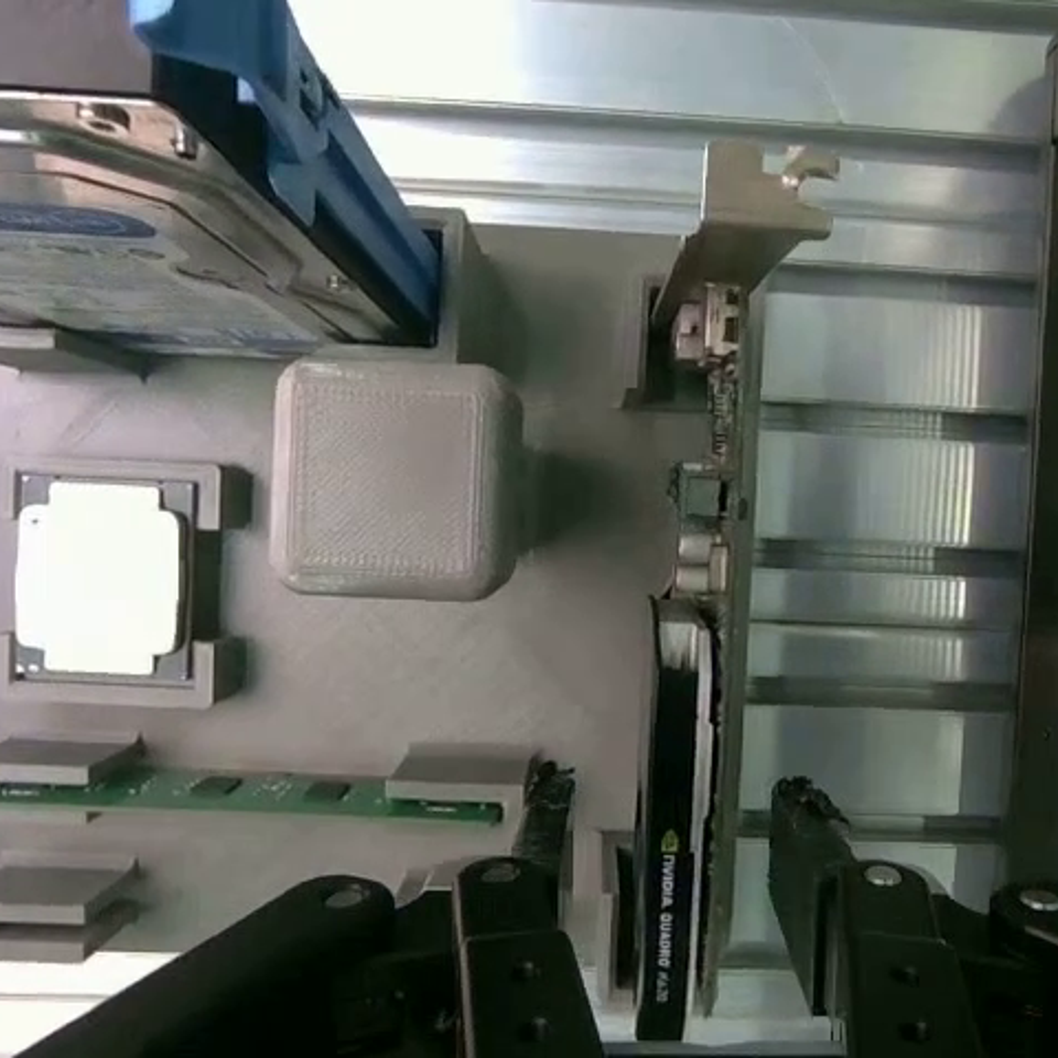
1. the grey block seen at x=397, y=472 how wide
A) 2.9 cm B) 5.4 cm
A)
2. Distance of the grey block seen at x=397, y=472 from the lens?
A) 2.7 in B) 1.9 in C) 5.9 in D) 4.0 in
D)
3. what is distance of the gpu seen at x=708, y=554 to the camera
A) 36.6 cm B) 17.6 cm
B)
